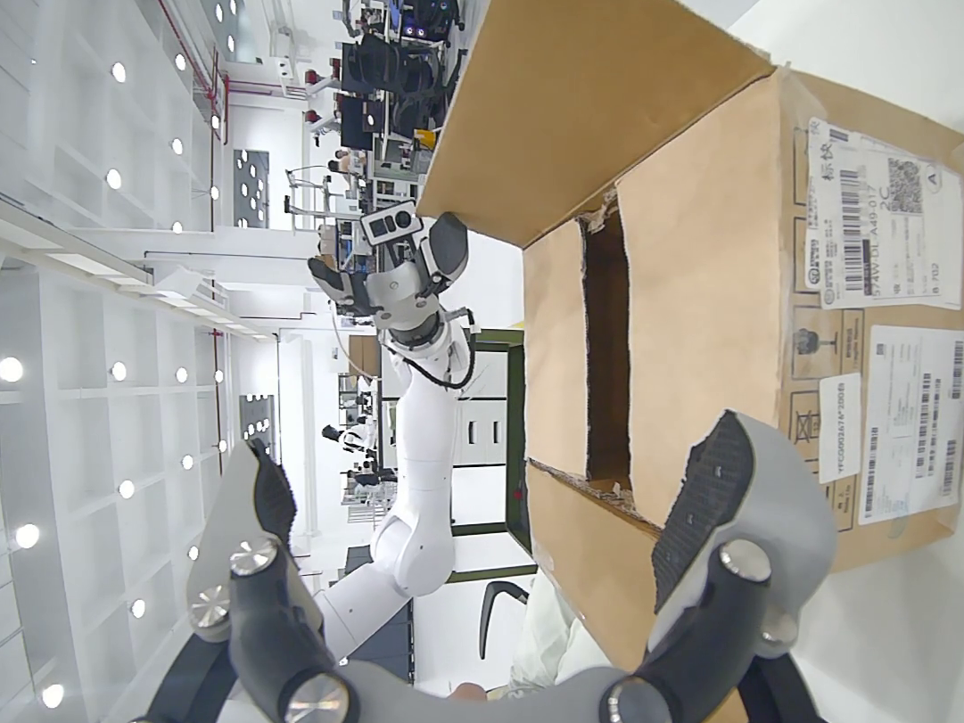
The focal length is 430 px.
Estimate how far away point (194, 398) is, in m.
6.13
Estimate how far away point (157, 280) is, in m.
4.76
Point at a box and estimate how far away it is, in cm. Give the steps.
Position in the image: (622, 142)
Endpoints: (656, 526), (748, 47)
Span in the image = √((748 − 656)² + (526 − 47)²) = 488 px
Physical span ≈ 25.3 cm
Distance from the camera = focal length × physical span ÷ span in the image = 430 × 25.3 ÷ 488 = 22.3 cm
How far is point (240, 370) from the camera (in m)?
6.71
